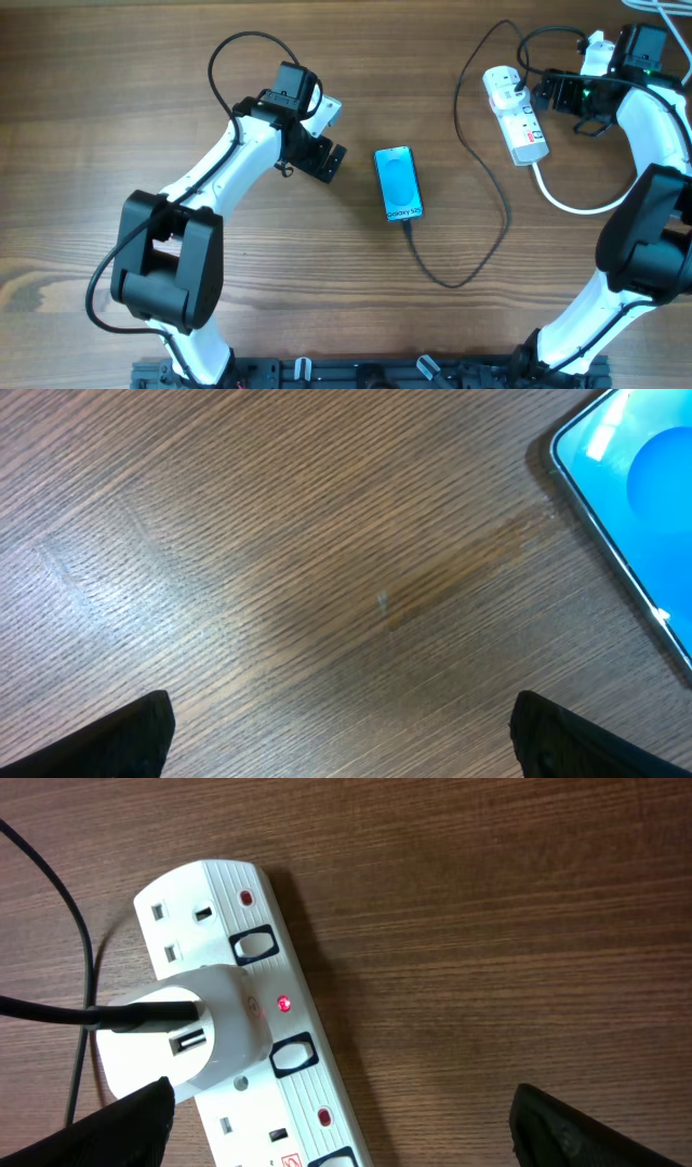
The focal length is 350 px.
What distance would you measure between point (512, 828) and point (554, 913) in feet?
0.146

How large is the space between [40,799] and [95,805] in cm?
4.3

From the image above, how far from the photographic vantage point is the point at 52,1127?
8.28 inches

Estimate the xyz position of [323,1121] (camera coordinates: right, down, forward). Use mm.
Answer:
(-8, 67, 156)

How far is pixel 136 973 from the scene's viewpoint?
204 mm

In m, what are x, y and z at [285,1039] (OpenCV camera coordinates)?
(-0.026, 0.031, 0.161)

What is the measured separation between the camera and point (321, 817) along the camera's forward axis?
184mm

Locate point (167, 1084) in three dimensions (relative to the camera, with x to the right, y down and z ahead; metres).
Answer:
(-0.047, 0.030, 0.092)

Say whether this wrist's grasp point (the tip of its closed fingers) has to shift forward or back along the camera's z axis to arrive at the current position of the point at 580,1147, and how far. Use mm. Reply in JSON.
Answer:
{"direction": "back", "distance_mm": 27}

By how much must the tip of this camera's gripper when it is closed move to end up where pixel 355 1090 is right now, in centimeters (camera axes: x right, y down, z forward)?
(0.6, 2.4, 8.0)

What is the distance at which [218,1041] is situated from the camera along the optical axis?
0.127 metres

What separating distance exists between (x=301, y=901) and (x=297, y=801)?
5.5 centimetres

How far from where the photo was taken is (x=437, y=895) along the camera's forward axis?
0.556ft

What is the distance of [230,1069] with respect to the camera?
13.4 cm

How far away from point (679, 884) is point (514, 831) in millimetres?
71

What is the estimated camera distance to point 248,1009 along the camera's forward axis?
13.6cm

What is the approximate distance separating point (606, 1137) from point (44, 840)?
31.0 centimetres

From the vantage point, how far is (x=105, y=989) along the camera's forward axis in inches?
8.21

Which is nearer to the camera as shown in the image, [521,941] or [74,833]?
[521,941]

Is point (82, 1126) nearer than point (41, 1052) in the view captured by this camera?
Yes

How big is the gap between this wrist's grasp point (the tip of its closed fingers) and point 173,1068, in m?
0.071

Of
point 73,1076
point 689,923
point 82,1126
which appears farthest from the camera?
point 73,1076

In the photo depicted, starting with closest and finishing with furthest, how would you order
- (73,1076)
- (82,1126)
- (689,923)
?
(82,1126), (689,923), (73,1076)

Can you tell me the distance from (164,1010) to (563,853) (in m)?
0.179

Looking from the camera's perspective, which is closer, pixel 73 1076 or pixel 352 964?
pixel 352 964

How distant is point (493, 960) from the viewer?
6.42 inches

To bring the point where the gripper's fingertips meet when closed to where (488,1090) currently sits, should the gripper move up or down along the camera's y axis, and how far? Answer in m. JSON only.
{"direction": "down", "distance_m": 0.020}
